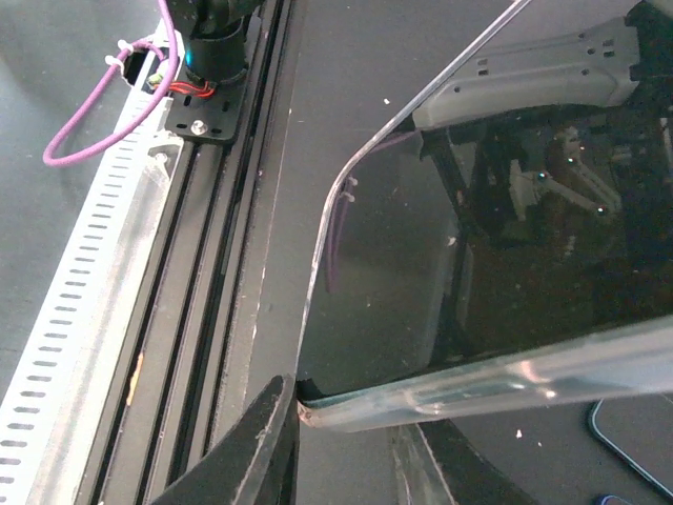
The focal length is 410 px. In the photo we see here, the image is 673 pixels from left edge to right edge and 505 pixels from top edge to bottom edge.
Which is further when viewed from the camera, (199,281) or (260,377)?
(199,281)

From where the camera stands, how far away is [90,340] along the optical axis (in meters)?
0.326

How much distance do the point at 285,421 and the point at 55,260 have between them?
0.359 m

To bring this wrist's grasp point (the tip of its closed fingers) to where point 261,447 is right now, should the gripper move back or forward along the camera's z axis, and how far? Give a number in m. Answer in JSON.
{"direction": "back", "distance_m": 0.033}

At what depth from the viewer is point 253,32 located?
48.5cm

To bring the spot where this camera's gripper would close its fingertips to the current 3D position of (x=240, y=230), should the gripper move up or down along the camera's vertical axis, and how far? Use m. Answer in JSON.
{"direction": "up", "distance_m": 0.055}

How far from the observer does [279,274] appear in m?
0.369

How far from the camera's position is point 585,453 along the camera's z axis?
0.329m

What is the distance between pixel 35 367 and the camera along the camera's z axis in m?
0.312

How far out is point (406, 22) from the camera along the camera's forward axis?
1.806ft

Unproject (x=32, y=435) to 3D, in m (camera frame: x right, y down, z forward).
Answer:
(-0.216, 0.130, 0.293)

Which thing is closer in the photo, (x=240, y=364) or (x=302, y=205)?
(x=240, y=364)

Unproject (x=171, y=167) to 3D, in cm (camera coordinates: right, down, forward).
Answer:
(-15.8, -8.4, 40.3)

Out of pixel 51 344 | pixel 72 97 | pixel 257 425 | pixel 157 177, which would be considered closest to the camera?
pixel 257 425

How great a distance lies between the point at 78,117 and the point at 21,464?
316mm

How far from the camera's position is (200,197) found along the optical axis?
0.394m

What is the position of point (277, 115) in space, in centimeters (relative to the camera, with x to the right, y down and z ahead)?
(-6.1, -15.3, 45.3)

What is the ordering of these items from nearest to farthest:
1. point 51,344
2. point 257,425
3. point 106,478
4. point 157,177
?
point 257,425 < point 106,478 < point 51,344 < point 157,177

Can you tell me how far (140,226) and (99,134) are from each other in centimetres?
12.0

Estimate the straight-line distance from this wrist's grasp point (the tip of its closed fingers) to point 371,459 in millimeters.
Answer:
249

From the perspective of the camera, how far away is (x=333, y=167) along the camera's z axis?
0.427 meters

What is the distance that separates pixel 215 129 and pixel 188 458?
30.2cm

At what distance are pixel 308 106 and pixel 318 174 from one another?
0.094 m

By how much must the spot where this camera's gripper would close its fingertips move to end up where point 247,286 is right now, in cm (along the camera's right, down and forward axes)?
(-7.7, -0.4, 26.6)

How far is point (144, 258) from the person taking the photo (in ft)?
1.185

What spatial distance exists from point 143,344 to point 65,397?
64 millimetres

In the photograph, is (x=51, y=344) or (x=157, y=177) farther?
(x=157, y=177)
